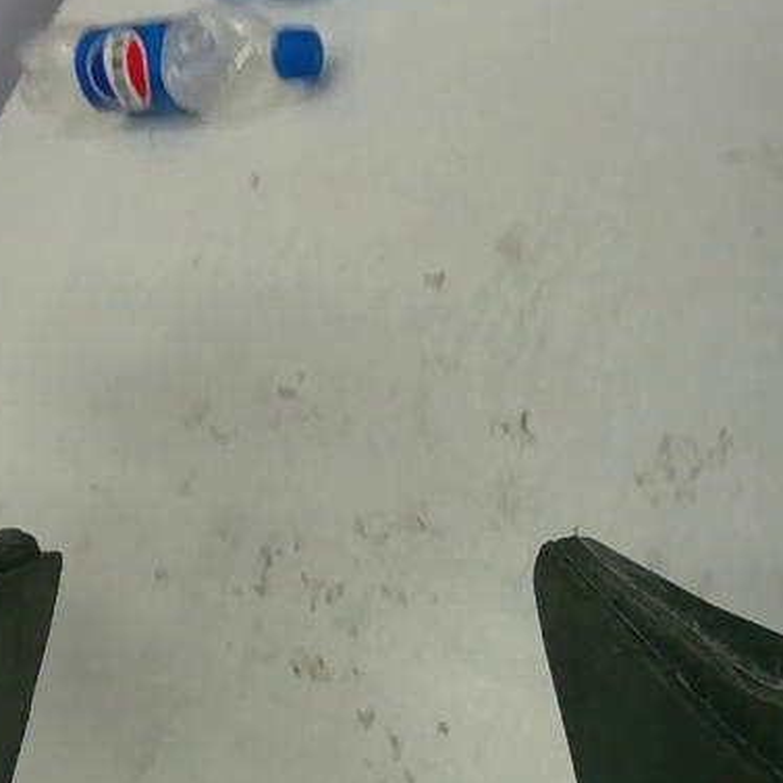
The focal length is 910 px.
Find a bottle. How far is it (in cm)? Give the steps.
Location: (210, 63)
Endpoints: (169, 19), (173, 114)
Size in pixels = sqrt((173 - 169)^2 + (114 - 19)^2) = 95 px
Actual size ≈ 5.6 cm
Depth = focal length * actual size / size in pixels = 910 * 5.6 / 95 = 53.6 cm
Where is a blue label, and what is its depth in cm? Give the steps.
Location: (119, 52)
Endpoints: (123, 25), (133, 115)
Size in pixels = sqrt((133 - 123)^2 + (115 - 25)^2) = 91 px
Actual size ≈ 5.5 cm
Depth = focal length * actual size / size in pixels = 910 * 5.5 / 91 = 55.0 cm
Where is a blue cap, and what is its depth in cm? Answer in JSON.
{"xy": [295, 38], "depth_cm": 52.0}
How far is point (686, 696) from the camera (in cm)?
9.3
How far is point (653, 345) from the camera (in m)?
0.370
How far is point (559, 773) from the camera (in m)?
0.318
